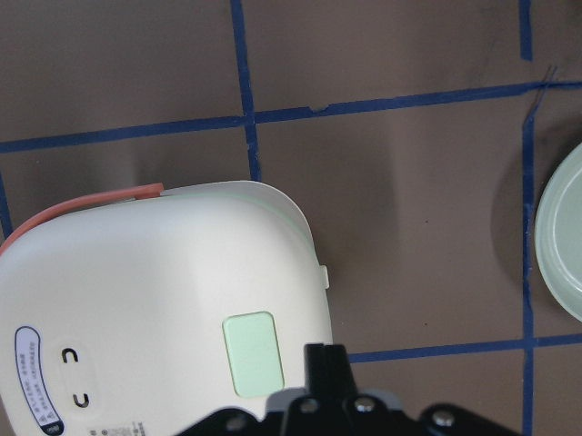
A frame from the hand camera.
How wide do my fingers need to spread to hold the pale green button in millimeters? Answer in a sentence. The width across the pale green button works out to 25 mm.
